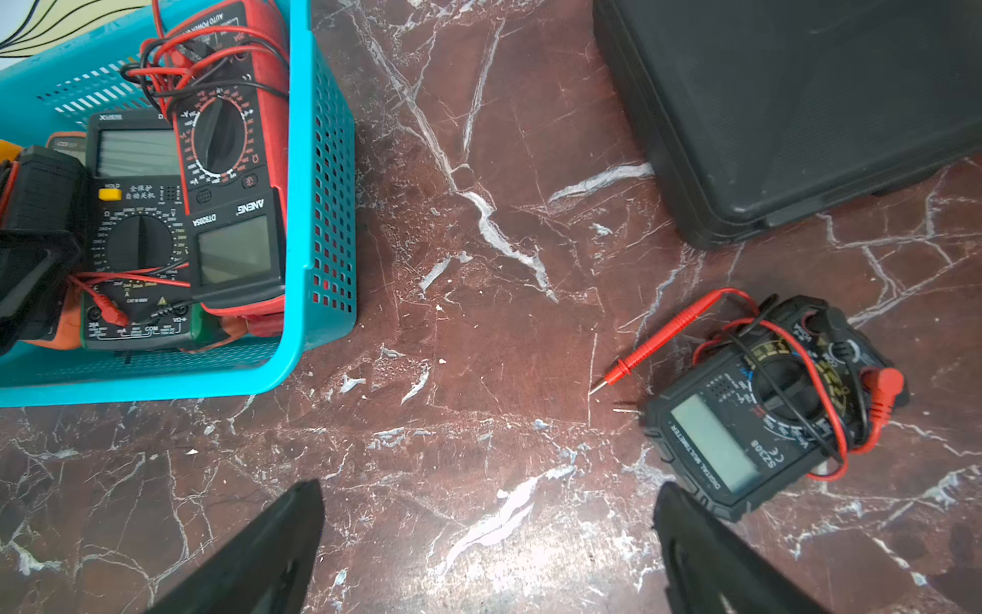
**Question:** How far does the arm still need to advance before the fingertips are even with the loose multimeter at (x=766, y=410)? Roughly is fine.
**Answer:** 8 centimeters

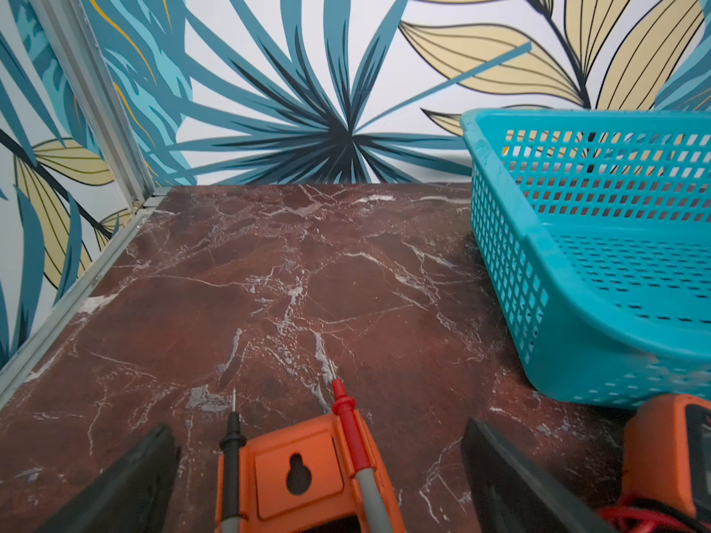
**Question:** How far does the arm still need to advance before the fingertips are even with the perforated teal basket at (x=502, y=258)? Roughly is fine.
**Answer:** 14 centimeters

